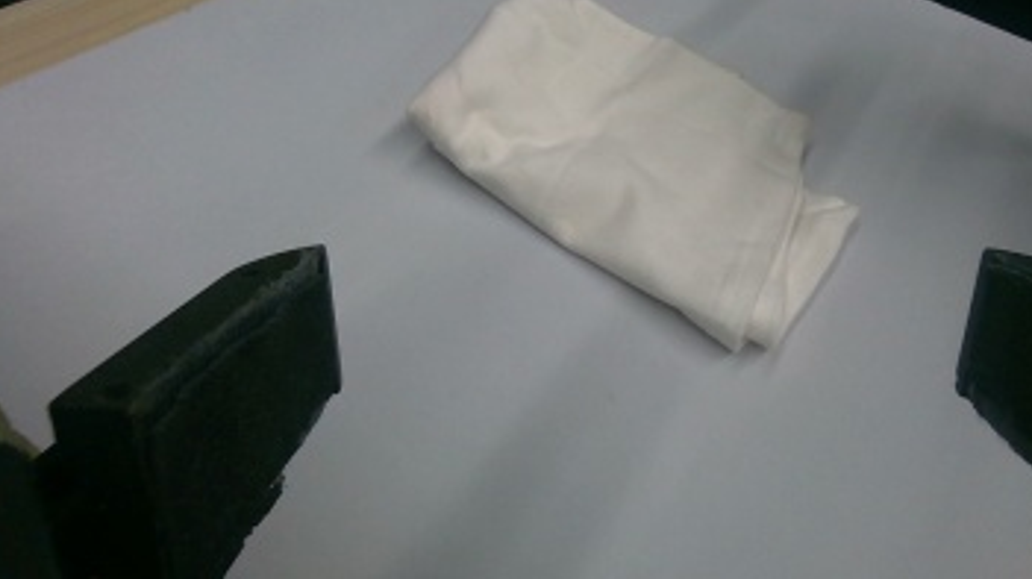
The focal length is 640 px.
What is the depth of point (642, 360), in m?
0.273
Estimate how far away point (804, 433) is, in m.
0.263
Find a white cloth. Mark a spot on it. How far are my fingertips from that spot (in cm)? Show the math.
Where the fingertips would meet: pixel (645, 269), depth ≈ 11.4 cm
White cloth: pixel (618, 139), depth ≈ 33.0 cm
Forward = object depth - fingertip depth = 33.0 - 11.4 = 21.6 cm
Right of the fingertips ≈ 0.5 cm
Down from the fingertips ≈ -5.3 cm
Straight-line distance = √(forward² + right² + down²) = √(21.6² + 0.5² + (-5.3)²) = 22.2 cm
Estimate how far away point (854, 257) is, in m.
0.330
